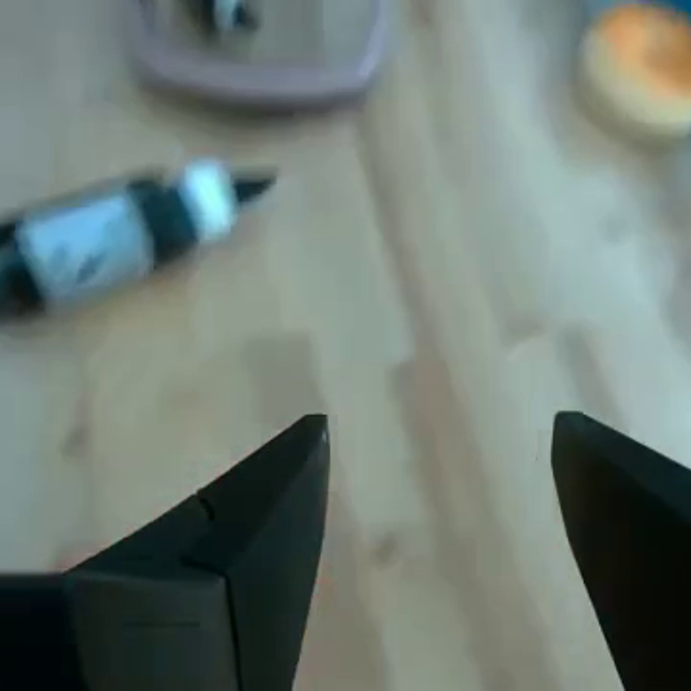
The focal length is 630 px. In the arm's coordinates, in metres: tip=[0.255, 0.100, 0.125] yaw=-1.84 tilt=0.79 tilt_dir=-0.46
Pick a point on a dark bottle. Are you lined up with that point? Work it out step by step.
Dark bottle: pixel (47, 258)
Where the gripper would land if it went straight down: (354, 535)
Gap right in the image: about -0.115 m
Gap up in the image: about 0.085 m
Image right, in the arm's axes = (cos(yaw), sin(yaw)) = (cos(-1.84), sin(-1.84)) = (-0.266, -0.964)
Image up, in the arm's axes = (-sin(yaw), cos(yaw)) = (0.964, -0.266)
Move = gap right * image right + gap up * image up = -0.115 * (-0.266, -0.964) + 0.085 * (0.964, -0.266) = (0.113, 0.088) m
Goal = tip + move = (0.255, 0.100) + (0.113, 0.088) = (0.368, 0.188) m
Length of the move = sqrt(0.113^2 + 0.088^2) = 0.143 m
Lined up (within 0.02 m)? 0.143 >= 0.02, so no
